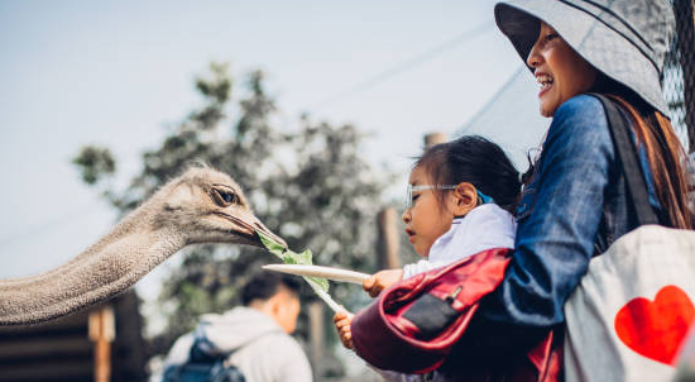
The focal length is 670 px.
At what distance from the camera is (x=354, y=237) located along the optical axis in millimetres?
17466

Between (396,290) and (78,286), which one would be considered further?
(78,286)

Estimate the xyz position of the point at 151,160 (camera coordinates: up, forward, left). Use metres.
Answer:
(0.77, 16.54, 4.87)

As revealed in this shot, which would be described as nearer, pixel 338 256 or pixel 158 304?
pixel 338 256

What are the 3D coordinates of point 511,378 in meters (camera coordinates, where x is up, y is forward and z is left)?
(-0.46, 1.65, -0.40)

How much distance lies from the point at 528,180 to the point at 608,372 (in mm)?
779

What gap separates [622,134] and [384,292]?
722 mm

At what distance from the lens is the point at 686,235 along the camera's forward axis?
1543 millimetres

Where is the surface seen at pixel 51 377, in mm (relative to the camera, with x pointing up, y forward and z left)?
(-3131, 11194, 4978)

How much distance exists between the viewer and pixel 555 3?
2005mm

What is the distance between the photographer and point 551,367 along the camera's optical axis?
5.20 ft

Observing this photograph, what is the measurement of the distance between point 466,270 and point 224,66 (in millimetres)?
16310

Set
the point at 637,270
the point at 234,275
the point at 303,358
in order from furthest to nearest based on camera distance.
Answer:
the point at 234,275 > the point at 303,358 > the point at 637,270

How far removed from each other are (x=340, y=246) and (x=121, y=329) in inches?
294

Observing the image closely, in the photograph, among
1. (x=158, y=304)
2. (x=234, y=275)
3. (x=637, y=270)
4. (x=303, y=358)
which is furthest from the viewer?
(x=158, y=304)

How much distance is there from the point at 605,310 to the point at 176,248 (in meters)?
1.98

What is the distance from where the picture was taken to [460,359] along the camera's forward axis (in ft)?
5.70

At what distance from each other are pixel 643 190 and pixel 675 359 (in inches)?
16.4

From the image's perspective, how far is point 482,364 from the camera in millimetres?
1704

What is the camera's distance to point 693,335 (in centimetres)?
88

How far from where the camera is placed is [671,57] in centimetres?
293

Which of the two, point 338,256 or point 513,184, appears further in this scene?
point 338,256

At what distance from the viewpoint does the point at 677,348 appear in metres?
1.43
